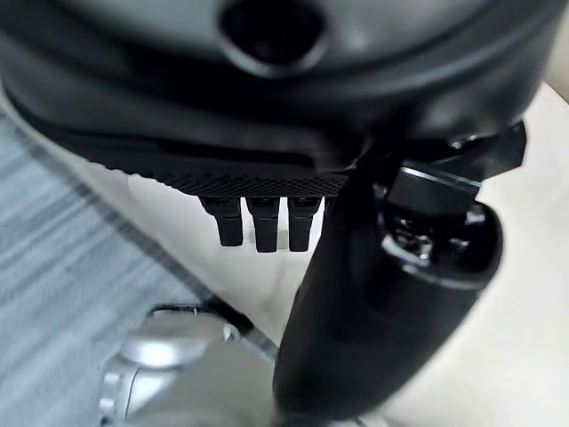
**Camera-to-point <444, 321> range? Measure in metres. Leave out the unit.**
0.062

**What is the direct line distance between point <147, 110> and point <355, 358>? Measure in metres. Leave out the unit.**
0.078

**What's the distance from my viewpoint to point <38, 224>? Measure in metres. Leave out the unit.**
0.647

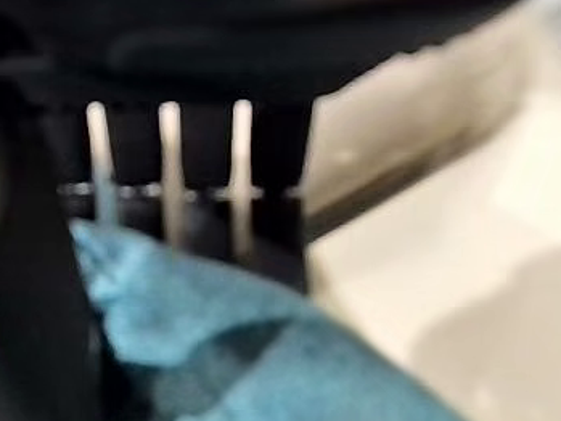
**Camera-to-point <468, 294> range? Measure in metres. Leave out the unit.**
0.246

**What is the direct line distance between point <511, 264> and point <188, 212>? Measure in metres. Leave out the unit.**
0.168

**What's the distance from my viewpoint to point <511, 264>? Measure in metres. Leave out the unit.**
0.242

